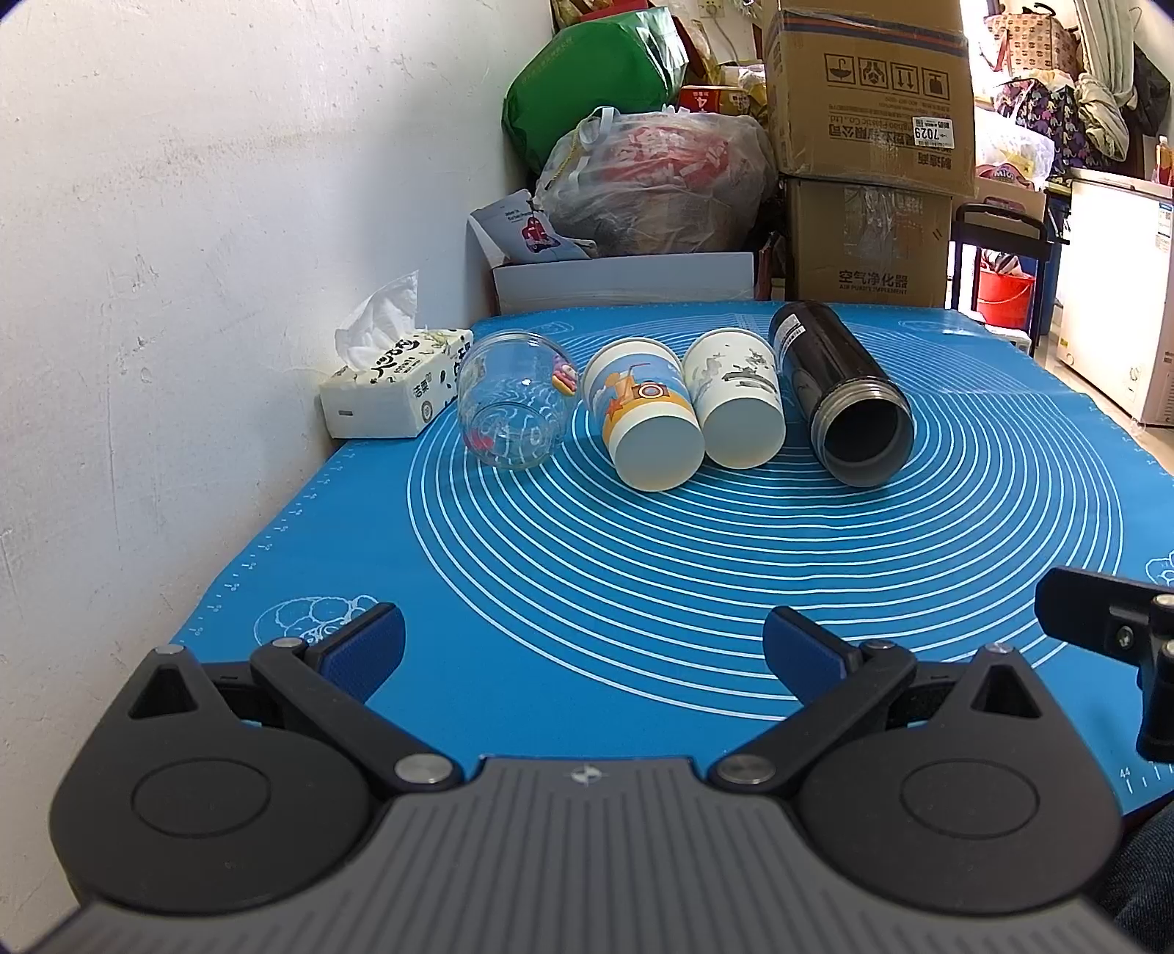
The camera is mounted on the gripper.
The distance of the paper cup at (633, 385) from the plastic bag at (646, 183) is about 0.519 m.
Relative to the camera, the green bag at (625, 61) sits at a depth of 0.654 m.
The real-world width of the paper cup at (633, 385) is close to 0.052 m.
